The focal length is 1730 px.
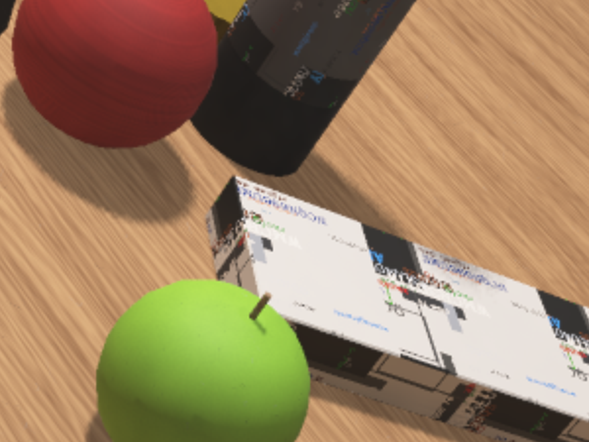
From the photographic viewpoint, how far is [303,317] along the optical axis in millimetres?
635

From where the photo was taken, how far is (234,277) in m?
0.654

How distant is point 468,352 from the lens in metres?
0.679

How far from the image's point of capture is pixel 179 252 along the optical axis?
669 millimetres
